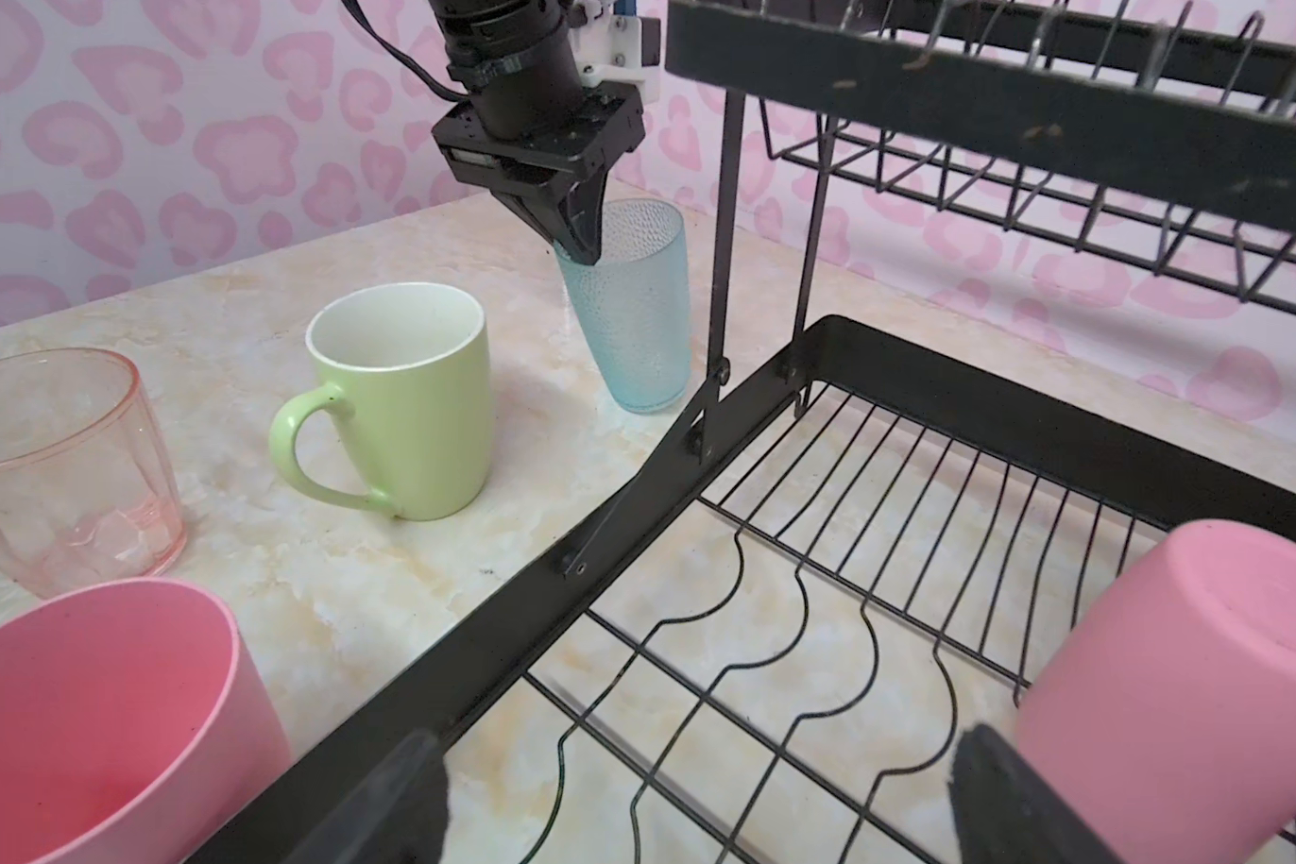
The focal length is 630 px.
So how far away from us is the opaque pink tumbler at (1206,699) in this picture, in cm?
Its depth is about 18.5 centimetres.
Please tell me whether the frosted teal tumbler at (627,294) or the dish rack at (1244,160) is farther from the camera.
I'd go with the frosted teal tumbler.
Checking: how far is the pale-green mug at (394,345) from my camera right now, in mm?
Looks like 356 millimetres.
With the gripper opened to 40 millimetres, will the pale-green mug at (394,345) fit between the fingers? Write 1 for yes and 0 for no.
0
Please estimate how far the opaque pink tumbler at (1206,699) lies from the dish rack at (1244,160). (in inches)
Somewhere around 5.8 inches.
